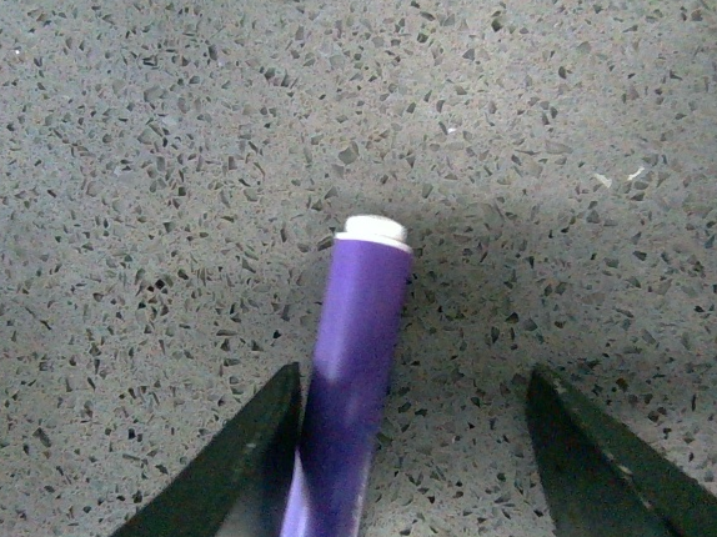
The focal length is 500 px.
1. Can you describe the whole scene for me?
A purple, rod-shaped object with a white end lies on a grey speckled surface. Two dark, blurry shapes, probably the gripper's fingers, come in from the bottom of the view. Nothing else stands out on the surface.
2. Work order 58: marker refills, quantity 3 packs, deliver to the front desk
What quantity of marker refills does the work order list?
3 packs
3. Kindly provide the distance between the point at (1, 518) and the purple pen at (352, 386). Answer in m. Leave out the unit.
0.087
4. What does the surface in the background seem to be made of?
Speckled stone or terrazzo
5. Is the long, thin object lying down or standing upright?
It appears to be lying down on the surface.
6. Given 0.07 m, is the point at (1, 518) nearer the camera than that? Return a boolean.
False
